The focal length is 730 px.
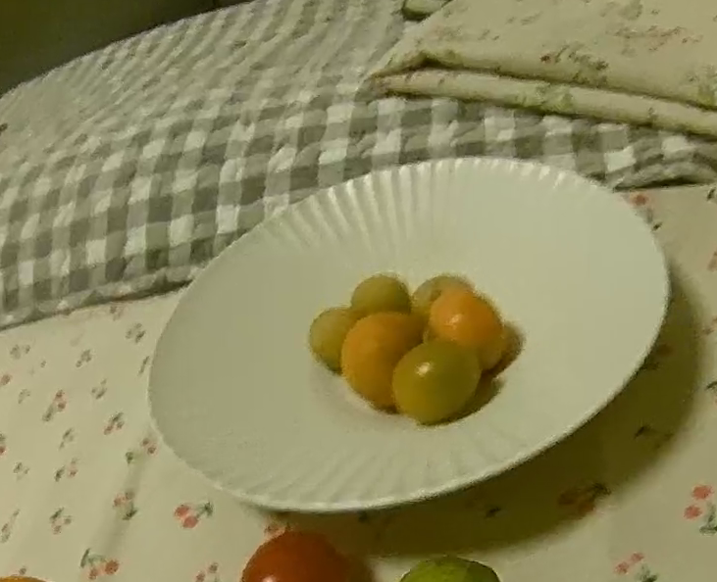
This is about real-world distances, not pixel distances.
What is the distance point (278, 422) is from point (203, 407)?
1.22 inches

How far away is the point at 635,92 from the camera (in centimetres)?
36.0

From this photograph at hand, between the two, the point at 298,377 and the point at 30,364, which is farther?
the point at 30,364

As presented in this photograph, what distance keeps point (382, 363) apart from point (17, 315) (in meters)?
0.297

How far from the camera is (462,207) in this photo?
0.350 metres

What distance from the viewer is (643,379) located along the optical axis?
0.869 feet

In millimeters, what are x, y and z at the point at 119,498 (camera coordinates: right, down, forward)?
(-106, 86, 299)

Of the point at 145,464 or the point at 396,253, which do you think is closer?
the point at 145,464

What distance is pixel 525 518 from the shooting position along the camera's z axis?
233 millimetres

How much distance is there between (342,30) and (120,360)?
0.361 meters

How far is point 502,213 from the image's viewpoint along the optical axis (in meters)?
0.336

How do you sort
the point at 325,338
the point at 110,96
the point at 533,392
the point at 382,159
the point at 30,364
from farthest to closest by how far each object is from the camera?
the point at 110,96 > the point at 30,364 > the point at 382,159 > the point at 325,338 > the point at 533,392

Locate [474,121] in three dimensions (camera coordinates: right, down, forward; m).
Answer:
(0.060, -0.094, 0.389)

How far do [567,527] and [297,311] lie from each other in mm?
166

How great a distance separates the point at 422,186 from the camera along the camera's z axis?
364 mm

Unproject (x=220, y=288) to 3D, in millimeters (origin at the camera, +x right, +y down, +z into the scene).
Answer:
(-65, -2, 345)

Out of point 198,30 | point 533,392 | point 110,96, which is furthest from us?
point 198,30

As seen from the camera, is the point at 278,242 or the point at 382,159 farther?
the point at 382,159

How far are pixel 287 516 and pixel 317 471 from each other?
0.034 metres

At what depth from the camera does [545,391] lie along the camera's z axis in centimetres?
24.5

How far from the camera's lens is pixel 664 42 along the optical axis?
39.8 cm

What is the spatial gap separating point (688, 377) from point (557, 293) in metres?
0.064

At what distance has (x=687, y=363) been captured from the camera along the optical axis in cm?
26.4
